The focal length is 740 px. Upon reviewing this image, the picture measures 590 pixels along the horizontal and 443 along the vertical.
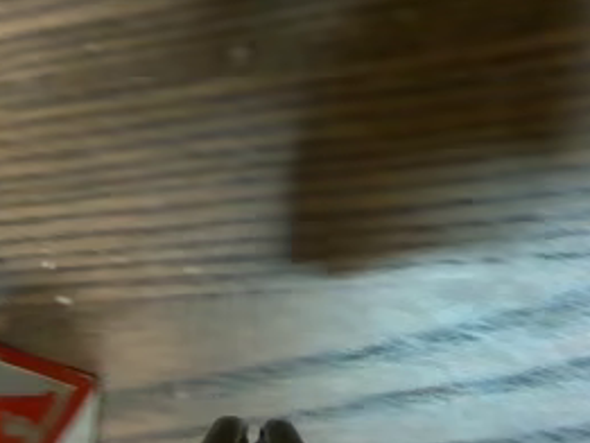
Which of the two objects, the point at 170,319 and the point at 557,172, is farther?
the point at 170,319

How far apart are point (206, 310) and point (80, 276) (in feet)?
0.076

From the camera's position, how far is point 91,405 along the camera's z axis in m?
0.133

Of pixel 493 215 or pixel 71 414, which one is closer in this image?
pixel 493 215

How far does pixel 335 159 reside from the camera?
0.107 m

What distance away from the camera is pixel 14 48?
0.109 metres

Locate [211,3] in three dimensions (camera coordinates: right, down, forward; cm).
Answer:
(-1.2, -3.0, 10.0)

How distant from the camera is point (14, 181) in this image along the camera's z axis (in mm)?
120

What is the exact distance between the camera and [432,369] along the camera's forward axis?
0.389ft

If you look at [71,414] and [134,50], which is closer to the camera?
[134,50]

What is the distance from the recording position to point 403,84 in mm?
100

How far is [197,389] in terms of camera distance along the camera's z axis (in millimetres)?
131

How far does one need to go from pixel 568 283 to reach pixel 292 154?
44 millimetres

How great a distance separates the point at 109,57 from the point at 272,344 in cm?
5.3

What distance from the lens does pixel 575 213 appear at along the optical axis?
10.3cm

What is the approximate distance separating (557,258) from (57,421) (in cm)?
8.5

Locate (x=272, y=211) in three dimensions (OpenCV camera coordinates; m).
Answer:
(-0.004, -0.002, 0.112)

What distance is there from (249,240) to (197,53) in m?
0.030

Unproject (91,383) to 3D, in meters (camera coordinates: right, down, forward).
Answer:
(-0.037, 0.029, 0.133)

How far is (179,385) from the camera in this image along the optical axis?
131 millimetres

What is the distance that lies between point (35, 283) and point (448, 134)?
0.249 ft
